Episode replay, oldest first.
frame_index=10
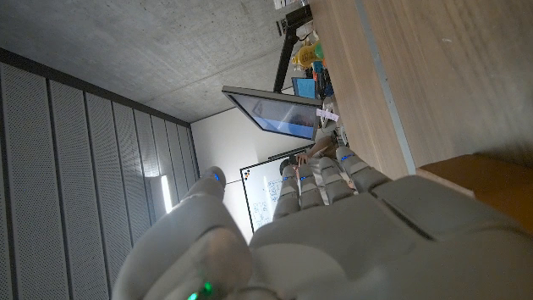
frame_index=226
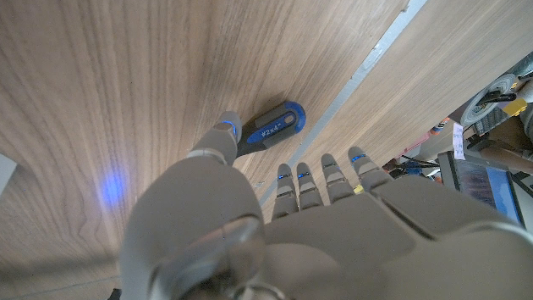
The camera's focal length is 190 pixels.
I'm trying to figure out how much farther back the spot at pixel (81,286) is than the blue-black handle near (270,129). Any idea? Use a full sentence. The depth offset of the spot at pixel (81,286) relative to the blue-black handle near (270,129) is 25.6 cm.
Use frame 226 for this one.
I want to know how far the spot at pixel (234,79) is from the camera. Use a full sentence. The distance between the lens and the spot at pixel (234,79) is 17.7 cm.
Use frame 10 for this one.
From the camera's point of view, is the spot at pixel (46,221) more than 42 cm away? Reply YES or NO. YES
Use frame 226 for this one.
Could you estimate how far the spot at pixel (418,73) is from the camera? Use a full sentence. Measured from the camera, the spot at pixel (418,73) is 24.2 cm away.
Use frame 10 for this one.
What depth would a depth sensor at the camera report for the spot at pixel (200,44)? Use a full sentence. Along the camera's viewing axis, the spot at pixel (200,44) is 138.6 cm out.
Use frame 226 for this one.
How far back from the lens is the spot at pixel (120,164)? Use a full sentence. The depth at the spot at pixel (120,164) is 21.0 cm.
